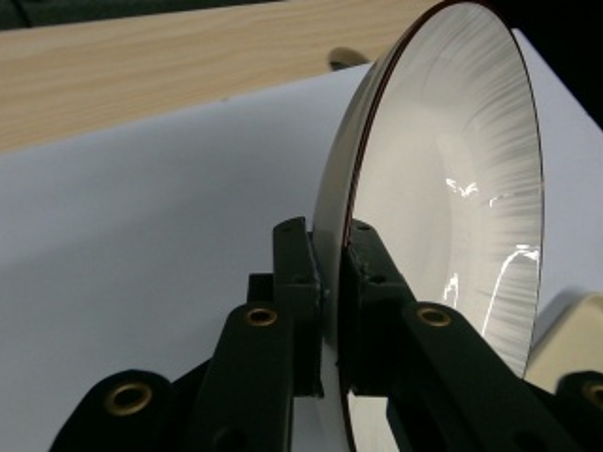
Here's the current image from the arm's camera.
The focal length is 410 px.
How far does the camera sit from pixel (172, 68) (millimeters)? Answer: 281 mm.
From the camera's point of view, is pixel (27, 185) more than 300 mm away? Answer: No.
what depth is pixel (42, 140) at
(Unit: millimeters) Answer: 223 mm.
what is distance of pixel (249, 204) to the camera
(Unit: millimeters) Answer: 241 mm.
